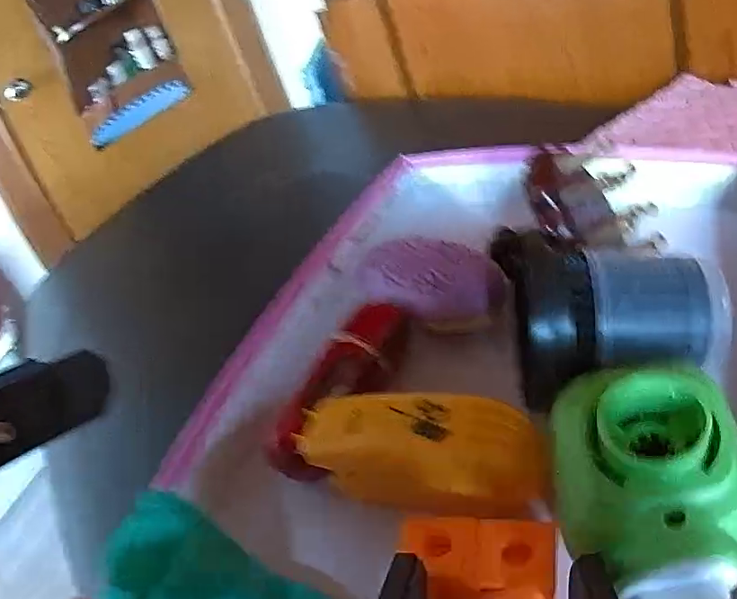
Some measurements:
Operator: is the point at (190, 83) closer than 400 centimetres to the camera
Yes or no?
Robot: yes
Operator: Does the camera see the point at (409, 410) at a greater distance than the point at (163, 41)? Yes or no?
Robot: no
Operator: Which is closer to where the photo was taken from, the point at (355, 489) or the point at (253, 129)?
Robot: the point at (355, 489)
